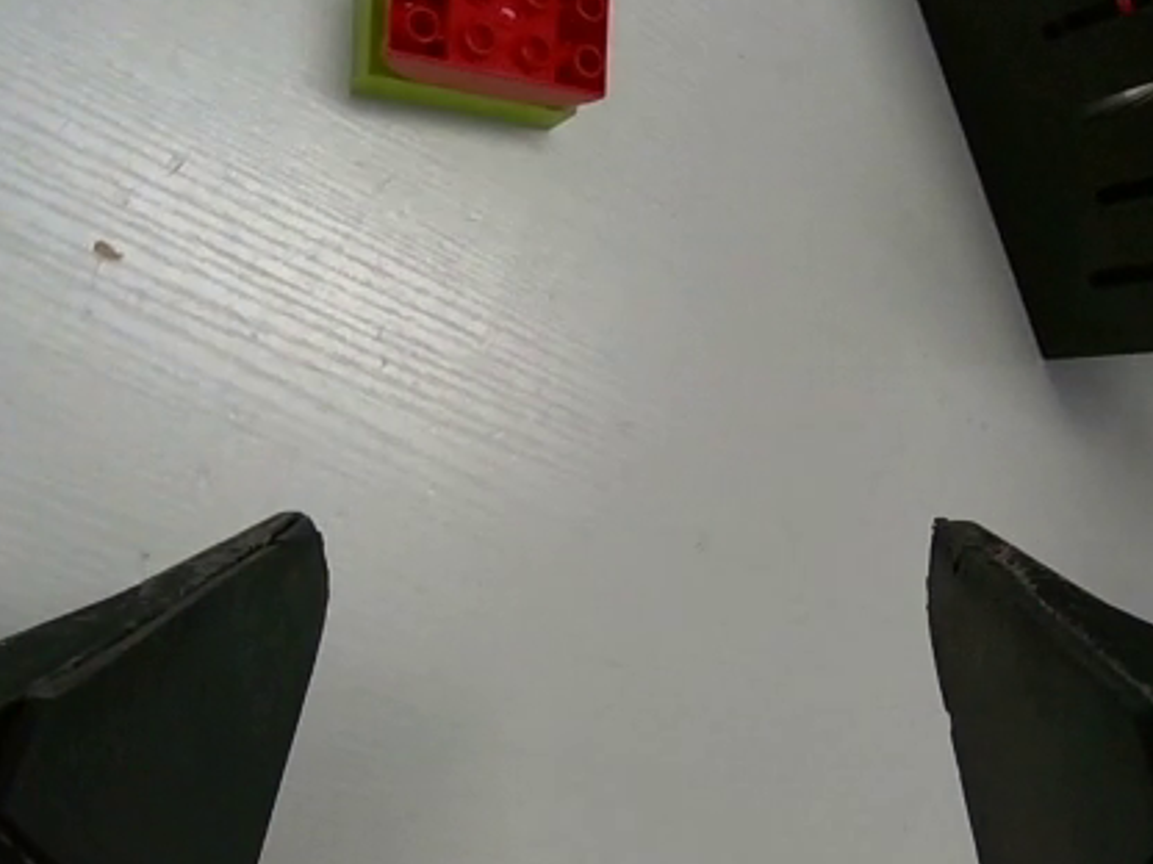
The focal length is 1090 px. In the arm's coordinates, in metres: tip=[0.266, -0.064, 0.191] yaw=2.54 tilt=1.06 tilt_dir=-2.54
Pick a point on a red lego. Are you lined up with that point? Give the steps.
Red lego: at (475, 23)
Going straight down, the gripper lands at: (297, 513)
Gap right in the image ≈ 0.032 m
Gap up in the image ≈ 0.131 m
Image right, in the arm's axes = (cos(yaw), sin(yaw)) = (cos(2.54), sin(2.54)) = (-0.824, 0.566)
Image up, in the arm's axes = (-sin(yaw), cos(yaw)) = (-0.566, -0.824)
Move = gap right × image right + gap up × image up = 0.032 × (-0.824, 0.566) + 0.131 × (-0.566, -0.824) = (-0.101, -0.090) m
Target = tip + move = (0.266, -0.064) + (-0.101, -0.090) = (0.165, -0.154) m
Length of the move = √((-0.101)² + (-0.090)²) = 0.135 m
Lined up (within 0.02 m)? 0.135 ≥ 0.02, so no
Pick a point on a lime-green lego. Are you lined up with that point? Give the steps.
Lime-green lego: at (370, 78)
Going straight down, the gripper lands at: (297, 513)
Gap right in the image ≈ 0.012 m
Gap up in the image ≈ 0.121 m
Image right, in the arm's axes = (cos(yaw), sin(yaw)) = (cos(2.54), sin(2.54)) = (-0.824, 0.566)
Image up, in the arm's axes = (-sin(yaw), cos(yaw)) = (-0.566, -0.824)
Move = gap right × image right + gap up × image up = 0.012 × (-0.824, 0.566) + 0.121 × (-0.566, -0.824) = (-0.078, -0.093) m
Target = tip + move = (0.266, -0.064) + (-0.078, -0.093) = (0.188, -0.157) m
Length of the move = √((-0.078)² + (-0.093)²) = 0.121 m
Lined up (within 0.02 m)? 0.121 ≥ 0.02, so no
